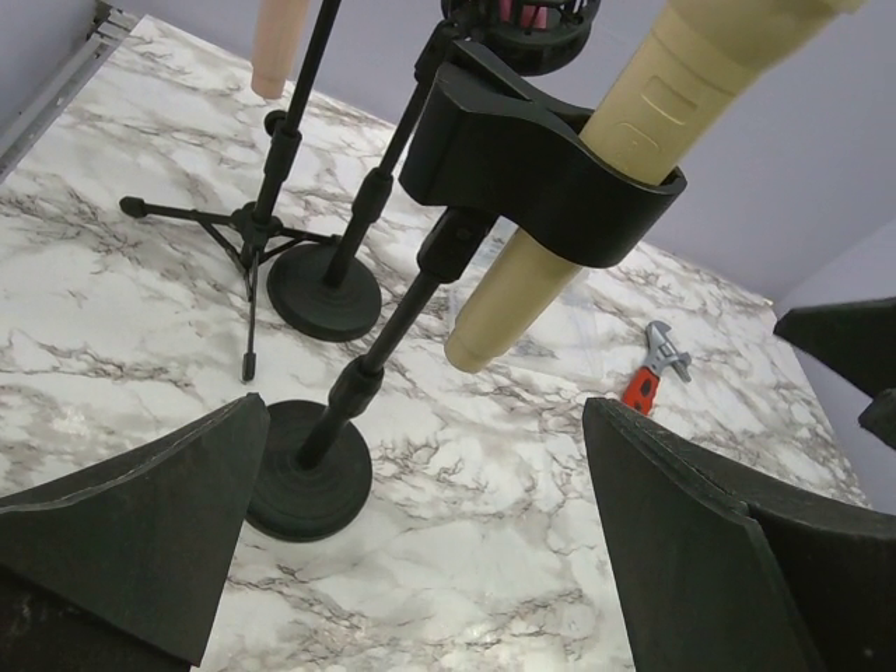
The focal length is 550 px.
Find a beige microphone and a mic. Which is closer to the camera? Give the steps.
Beige microphone: at (272, 59), depth ~ 41.4 cm
Mic: at (536, 35), depth ~ 34.1 cm
Depths: 34.1 < 41.4
Answer: mic
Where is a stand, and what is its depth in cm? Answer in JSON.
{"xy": [256, 224], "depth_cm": 44.3}
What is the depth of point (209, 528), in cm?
11.3
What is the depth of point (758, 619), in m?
0.07
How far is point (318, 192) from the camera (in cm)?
61.1
